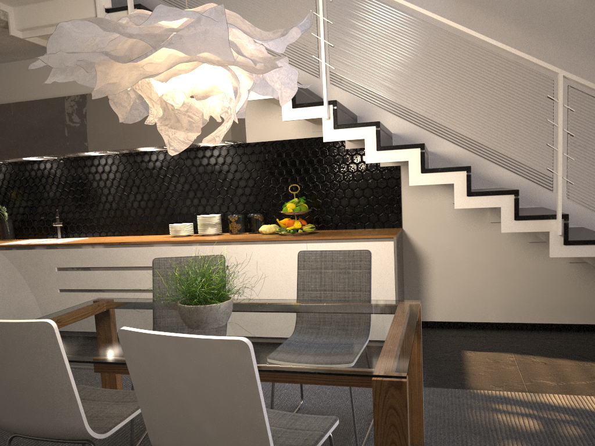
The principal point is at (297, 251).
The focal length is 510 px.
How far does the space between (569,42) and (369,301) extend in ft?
9.57

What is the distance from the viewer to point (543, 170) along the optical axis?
3241mm

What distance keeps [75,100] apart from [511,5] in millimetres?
3830

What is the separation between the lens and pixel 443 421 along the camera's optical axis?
108 inches

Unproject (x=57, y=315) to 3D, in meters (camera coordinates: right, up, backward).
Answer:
(-1.19, -0.32, -2.55)

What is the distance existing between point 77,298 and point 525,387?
379 cm

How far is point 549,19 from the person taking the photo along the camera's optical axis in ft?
13.0

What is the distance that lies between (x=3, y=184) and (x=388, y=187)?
161 inches

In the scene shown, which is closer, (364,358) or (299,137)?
(364,358)

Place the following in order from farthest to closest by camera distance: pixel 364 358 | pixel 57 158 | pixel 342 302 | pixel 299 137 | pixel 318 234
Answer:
1. pixel 57 158
2. pixel 299 137
3. pixel 318 234
4. pixel 342 302
5. pixel 364 358

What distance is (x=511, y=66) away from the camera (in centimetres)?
321

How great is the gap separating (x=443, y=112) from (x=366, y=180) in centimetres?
121

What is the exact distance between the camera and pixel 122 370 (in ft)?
5.99

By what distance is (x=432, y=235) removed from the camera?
173 inches

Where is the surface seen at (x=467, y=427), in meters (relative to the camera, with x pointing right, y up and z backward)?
(0.87, -0.91, -2.65)

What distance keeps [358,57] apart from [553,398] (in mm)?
2444

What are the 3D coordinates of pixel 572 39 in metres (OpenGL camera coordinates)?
(2.10, 1.62, -3.93)

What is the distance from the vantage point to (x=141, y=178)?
5064 mm

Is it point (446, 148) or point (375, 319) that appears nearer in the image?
point (375, 319)

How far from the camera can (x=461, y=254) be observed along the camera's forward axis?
436 cm

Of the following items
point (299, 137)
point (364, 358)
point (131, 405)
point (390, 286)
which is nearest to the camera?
point (364, 358)

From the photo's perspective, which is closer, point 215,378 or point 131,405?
point 215,378

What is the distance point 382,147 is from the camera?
3534mm
